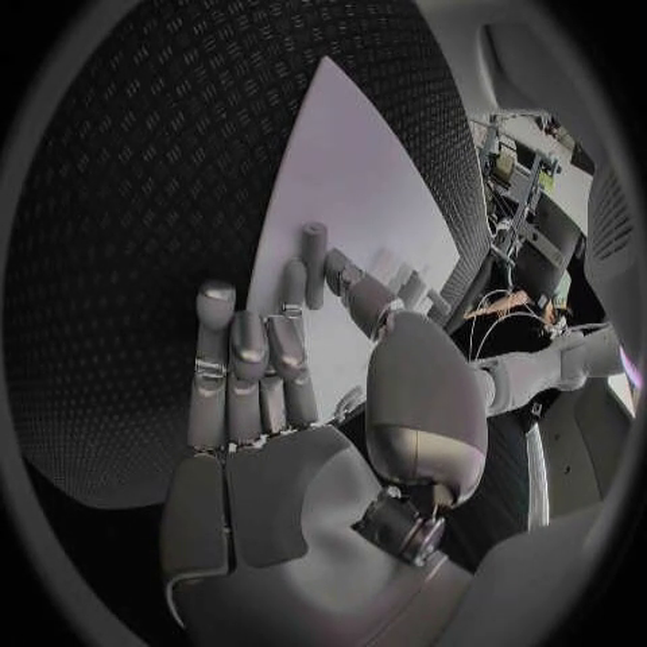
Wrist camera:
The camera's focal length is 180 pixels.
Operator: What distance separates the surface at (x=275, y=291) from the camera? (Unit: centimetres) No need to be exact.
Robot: Approx. 12 cm
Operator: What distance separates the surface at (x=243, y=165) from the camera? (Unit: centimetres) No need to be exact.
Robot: Approx. 7 cm
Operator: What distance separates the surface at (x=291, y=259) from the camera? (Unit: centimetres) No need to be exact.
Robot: Approx. 12 cm
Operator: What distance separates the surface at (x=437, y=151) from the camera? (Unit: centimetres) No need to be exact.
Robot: Approx. 14 cm
